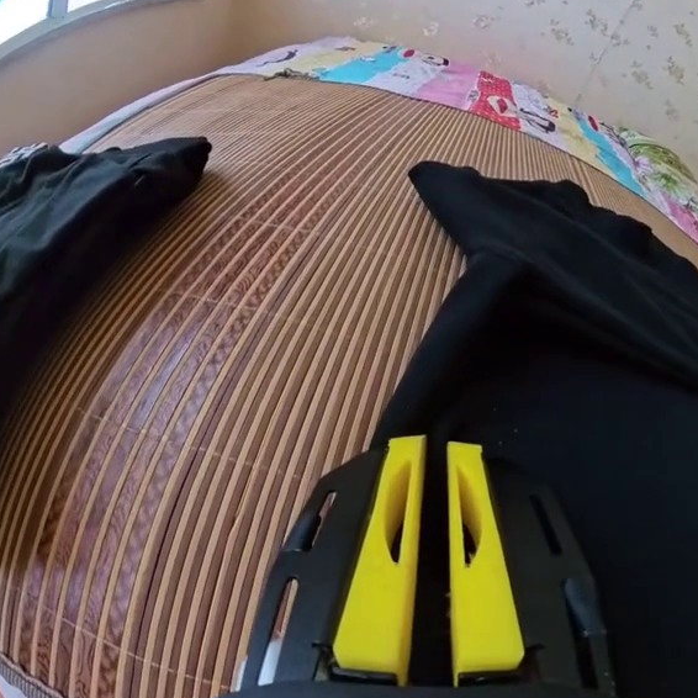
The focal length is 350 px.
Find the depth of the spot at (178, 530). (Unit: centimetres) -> Roughly 16.3 centimetres.
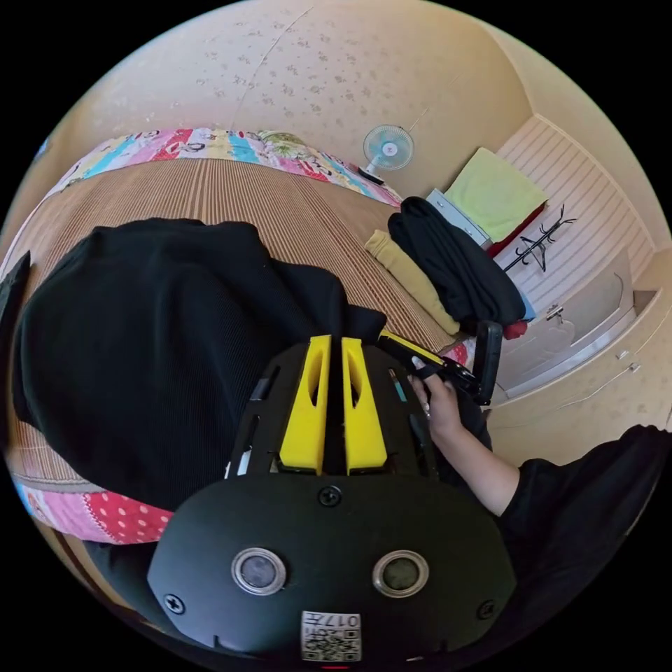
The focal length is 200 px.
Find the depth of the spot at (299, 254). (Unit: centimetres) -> Roughly 41.1 centimetres.
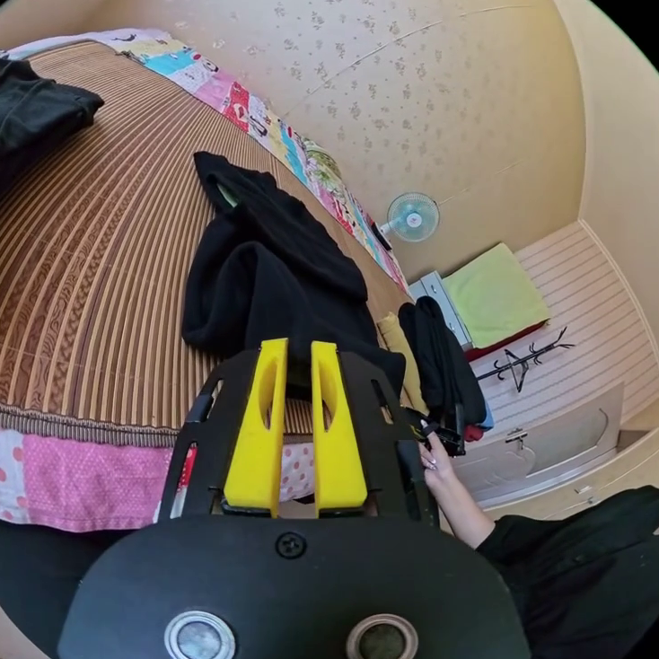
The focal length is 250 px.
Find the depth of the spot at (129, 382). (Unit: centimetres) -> Roughly 18.6 centimetres.
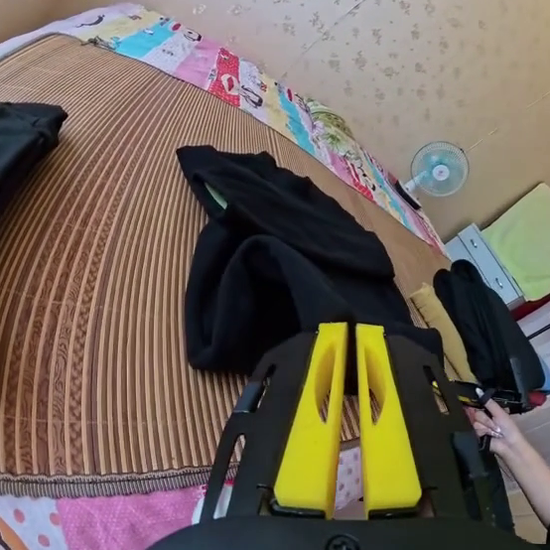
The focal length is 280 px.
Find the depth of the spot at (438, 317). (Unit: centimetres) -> Roughly 73.8 centimetres.
